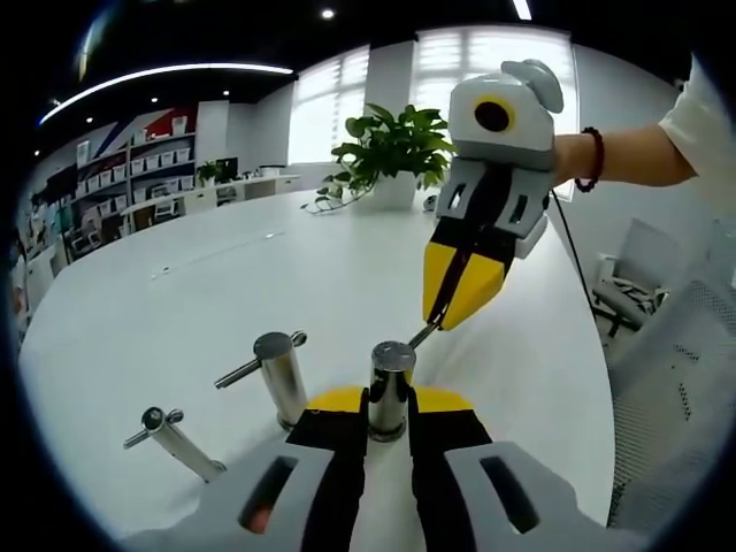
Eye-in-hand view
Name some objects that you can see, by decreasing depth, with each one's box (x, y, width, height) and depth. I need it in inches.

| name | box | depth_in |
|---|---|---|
| green potted plant | [197, 161, 23, 26] | 92.6 |
| green potted plant | [313, 103, 144, 109] | 26.1 |

